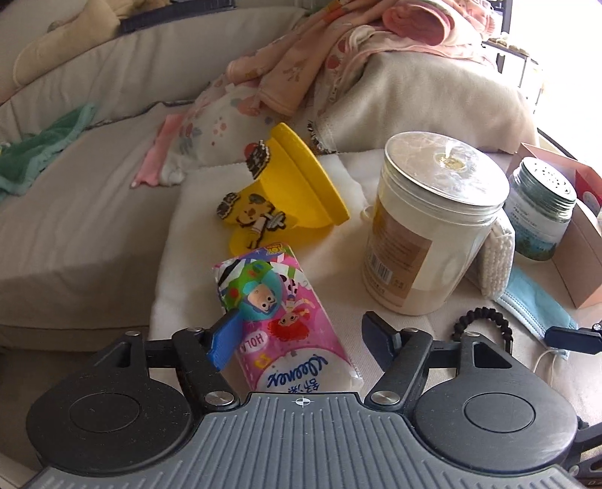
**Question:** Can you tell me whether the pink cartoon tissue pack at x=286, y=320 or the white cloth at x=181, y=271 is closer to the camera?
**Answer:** pink cartoon tissue pack

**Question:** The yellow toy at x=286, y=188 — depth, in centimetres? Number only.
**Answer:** 19.5

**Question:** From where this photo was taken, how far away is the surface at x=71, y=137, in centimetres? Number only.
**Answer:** 57.5

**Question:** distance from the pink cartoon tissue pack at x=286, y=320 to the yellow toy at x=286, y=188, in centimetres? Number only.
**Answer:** 9.6

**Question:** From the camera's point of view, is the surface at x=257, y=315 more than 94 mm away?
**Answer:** yes

